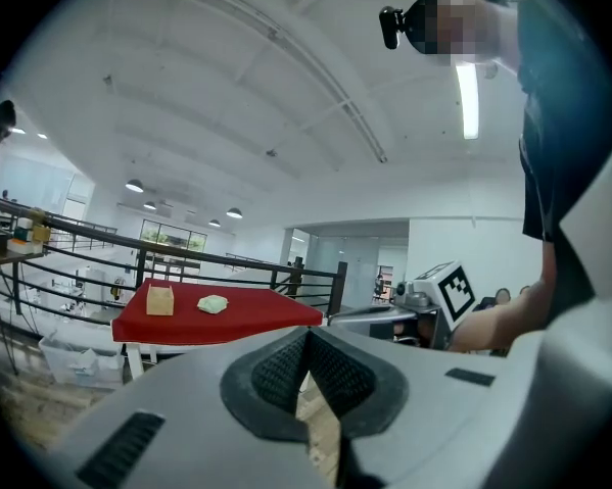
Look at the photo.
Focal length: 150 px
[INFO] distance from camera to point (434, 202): 2.07 m
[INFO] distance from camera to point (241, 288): 1.47 m
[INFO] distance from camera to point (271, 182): 5.10 m
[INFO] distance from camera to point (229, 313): 0.77 m
